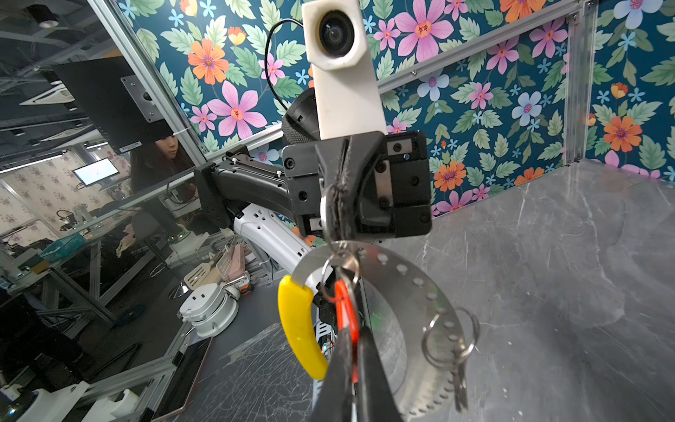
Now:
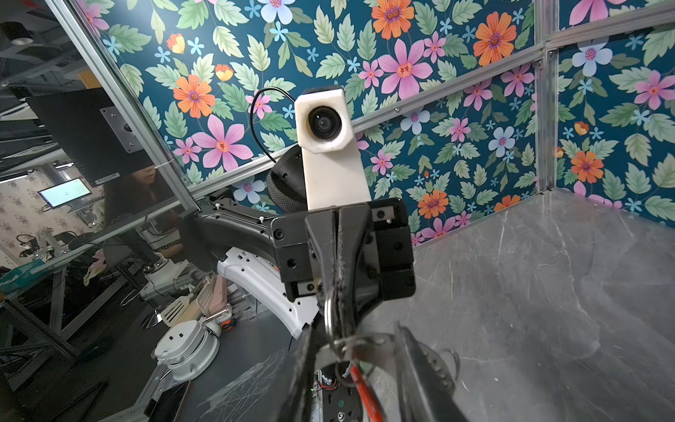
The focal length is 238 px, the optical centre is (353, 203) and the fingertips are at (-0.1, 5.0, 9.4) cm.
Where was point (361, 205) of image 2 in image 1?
[375, 132]
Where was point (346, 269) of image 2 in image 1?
[351, 177]
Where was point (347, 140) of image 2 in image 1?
[360, 53]
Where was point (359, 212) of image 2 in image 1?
[372, 137]
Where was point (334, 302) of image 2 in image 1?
[333, 201]
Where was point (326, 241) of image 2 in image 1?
[333, 158]
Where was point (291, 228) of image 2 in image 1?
[302, 156]
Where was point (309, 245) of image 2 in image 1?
[319, 172]
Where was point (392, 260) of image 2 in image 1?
[407, 196]
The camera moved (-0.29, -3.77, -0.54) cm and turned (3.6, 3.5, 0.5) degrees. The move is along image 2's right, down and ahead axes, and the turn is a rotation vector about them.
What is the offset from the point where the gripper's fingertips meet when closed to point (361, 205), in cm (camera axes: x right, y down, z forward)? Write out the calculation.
In image 1: (375, 132)
Lens distortion: small, but non-square pixels can throw off triangulation
Depth by eye ≈ 16.6 cm
Right of the camera = (x - centre x) * depth / focal length = (361 - 353) * 16.6 / 238 = 0.6 cm
Down from the camera = (y - centre y) * depth / focal length = (205 - 203) * 16.6 / 238 = 0.1 cm
From the fingertips = (right, down, depth) - fingertips = (0.6, 0.1, 16.6) - (-0.1, 5.0, 9.4) = (0.7, -4.9, 7.2) cm
Is that point where the fingertips would close? no
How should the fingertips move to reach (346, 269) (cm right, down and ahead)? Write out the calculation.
In image 1: (351, 177)
Lens distortion: small
Without the rotation = (351, 177) rotated by (-3.6, -3.5, -0.5) degrees = (336, 192)
Shift in y = 192 - 269 = -77 px
Pixels from centre = 192 - 203 = -11 px
Depth = (focal length * move down - pixels from centre * move ahead) / shift = (238 * (-3.77) - (-11) * (-0.54)) / (-77) = (-897.26 - 5.94) / (-77) = -903.2 / (-77) = 11.7 cm
Right of the camera ≈ -0.3 cm
Down from the camera ≈ 3.0 cm
From the fingertips = (right, down, depth) - fingertips = (-0.3, 3.0, 11.7) - (-0.1, 5.0, 9.4) = (-0.2, -2.0, 2.3) cm
Is that point where the fingertips would close? no
